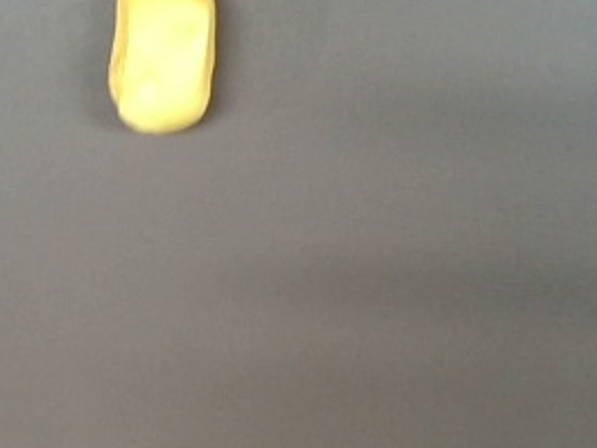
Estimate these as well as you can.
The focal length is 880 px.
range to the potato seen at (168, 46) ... 46.8 cm.
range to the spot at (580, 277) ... 57.2 cm.
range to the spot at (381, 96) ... 53.5 cm.
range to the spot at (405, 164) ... 54.6 cm.
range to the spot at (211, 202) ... 54.1 cm.
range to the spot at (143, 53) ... 46.8 cm.
